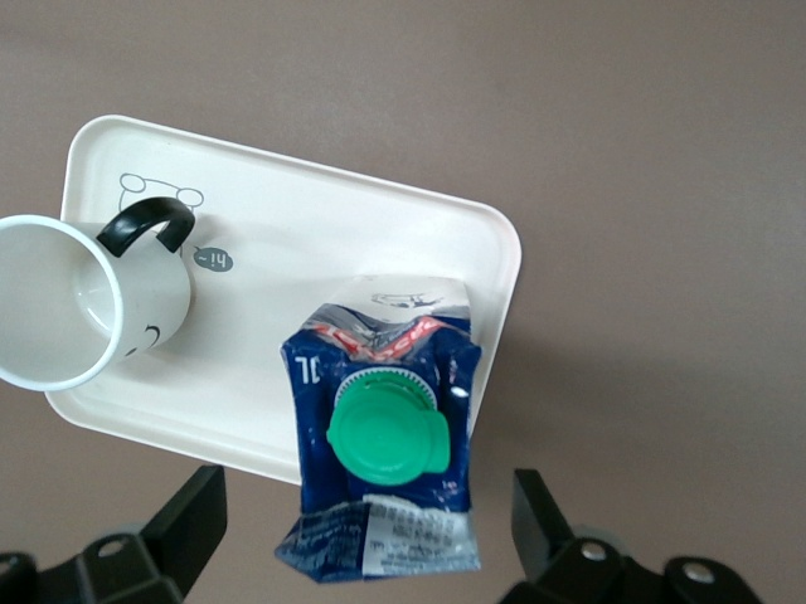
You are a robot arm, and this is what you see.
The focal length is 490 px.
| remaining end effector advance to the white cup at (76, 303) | 0.169 metres. |
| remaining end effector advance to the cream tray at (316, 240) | 0.175 metres. |
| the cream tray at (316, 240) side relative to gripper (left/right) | Left. |
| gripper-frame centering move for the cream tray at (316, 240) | Left 0.048 metres / up 0.082 metres. |
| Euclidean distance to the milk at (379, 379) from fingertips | 0.045 metres. |
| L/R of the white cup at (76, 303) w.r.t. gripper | Left. |
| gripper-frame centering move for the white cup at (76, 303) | Left 0.210 metres / up 0.041 metres. |
